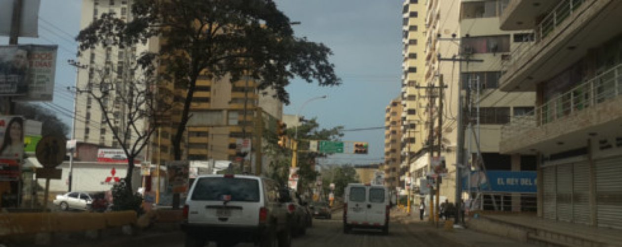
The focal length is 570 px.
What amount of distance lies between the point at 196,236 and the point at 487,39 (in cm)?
4657

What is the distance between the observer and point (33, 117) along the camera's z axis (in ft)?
215

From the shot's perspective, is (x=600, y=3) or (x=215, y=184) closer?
(x=215, y=184)

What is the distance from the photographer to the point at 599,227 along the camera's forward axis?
21094mm

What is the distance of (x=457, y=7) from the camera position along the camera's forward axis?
6031 centimetres

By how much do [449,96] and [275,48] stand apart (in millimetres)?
46139

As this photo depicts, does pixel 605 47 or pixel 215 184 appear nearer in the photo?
pixel 215 184

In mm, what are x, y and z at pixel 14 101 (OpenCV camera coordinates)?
(-6878, -510, 13211)

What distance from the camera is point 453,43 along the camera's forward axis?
60438 mm

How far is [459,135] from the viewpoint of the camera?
3197 cm

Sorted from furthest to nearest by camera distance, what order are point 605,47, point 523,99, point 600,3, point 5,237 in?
point 523,99 > point 605,47 > point 600,3 > point 5,237

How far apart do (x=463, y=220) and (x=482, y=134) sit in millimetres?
18833

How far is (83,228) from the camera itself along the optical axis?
12.4 metres

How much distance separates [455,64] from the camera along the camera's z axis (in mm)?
59875

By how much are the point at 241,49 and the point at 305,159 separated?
1781 inches

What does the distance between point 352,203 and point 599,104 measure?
40.0 ft

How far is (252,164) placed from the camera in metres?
30.7

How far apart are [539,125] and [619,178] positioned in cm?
686

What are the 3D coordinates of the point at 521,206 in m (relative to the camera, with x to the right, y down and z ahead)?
(16.69, 6.57, 45.25)

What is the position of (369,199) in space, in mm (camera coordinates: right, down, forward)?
(2712, 3543, 26625)

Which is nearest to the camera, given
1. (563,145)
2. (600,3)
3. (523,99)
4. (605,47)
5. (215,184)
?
(215,184)

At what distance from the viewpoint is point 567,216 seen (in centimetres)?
2509

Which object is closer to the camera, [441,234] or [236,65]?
[236,65]
